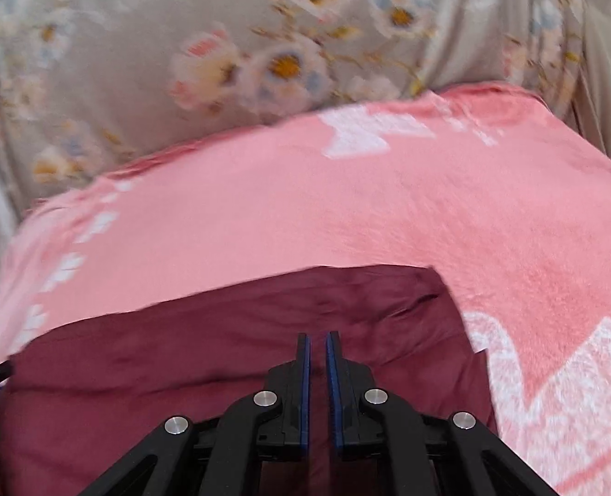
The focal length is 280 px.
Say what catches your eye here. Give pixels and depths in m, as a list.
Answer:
- pink blanket (451, 211): 0.256 m
- jacket (174, 363): 0.157 m

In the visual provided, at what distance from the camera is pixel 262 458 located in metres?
0.060

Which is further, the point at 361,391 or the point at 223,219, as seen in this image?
the point at 223,219

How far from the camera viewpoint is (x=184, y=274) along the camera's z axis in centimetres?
28.1

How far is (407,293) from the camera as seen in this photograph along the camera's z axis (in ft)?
0.548

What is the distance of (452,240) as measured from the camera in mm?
220

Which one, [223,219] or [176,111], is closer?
[223,219]

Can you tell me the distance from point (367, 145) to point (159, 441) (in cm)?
47.6

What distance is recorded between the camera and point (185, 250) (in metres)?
0.320

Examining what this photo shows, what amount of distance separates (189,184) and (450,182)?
1.416 ft

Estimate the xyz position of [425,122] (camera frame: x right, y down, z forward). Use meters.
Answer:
(0.256, -0.276, 0.535)

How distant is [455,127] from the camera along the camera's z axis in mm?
492

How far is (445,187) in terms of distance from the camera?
11.74 inches

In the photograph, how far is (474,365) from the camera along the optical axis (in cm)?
12.4

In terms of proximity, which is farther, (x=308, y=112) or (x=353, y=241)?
(x=308, y=112)

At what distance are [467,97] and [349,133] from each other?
0.347 metres

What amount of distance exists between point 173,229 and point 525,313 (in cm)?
41.0

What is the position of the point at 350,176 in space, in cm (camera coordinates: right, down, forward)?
(5.9, -9.5, 36.7)
